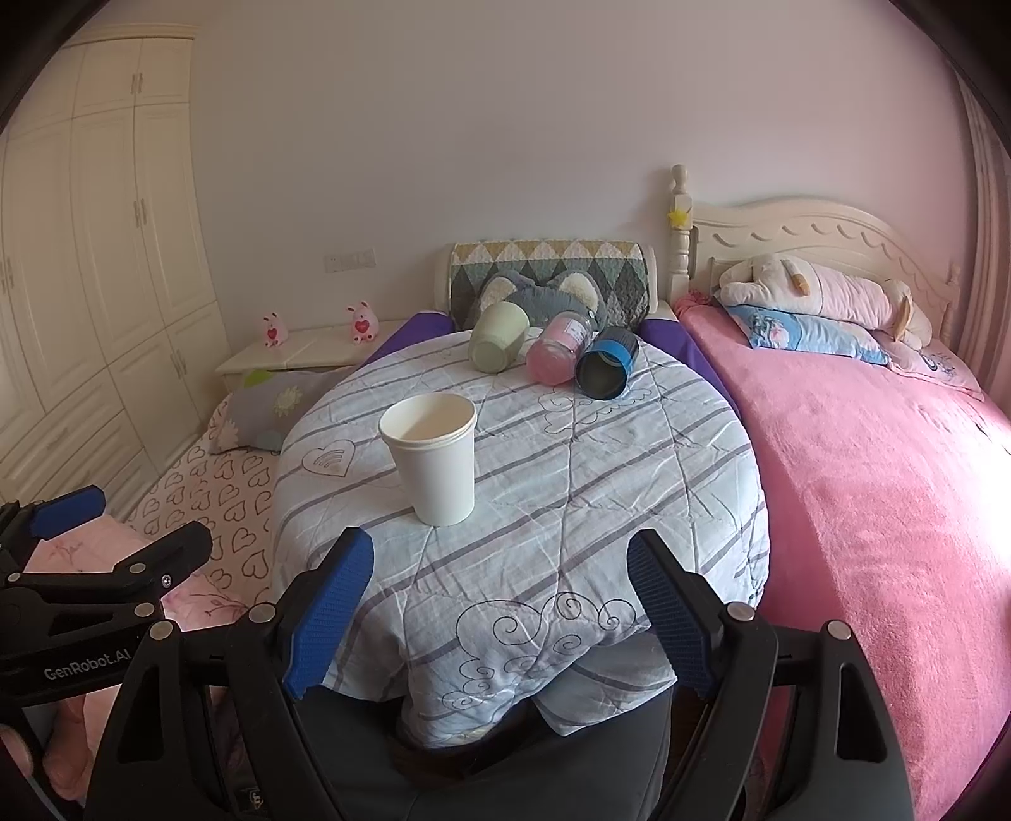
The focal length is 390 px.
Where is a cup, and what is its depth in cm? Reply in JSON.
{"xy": [426, 431], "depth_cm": 28.4}
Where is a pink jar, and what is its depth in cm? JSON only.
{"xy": [553, 357], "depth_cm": 48.0}
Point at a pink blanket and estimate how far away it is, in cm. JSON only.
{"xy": [829, 451], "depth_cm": 54.1}
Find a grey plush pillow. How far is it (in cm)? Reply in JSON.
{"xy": [265, 408], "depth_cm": 117.6}
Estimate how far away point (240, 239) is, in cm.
145.8
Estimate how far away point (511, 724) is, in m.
0.312
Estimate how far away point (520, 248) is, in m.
1.223
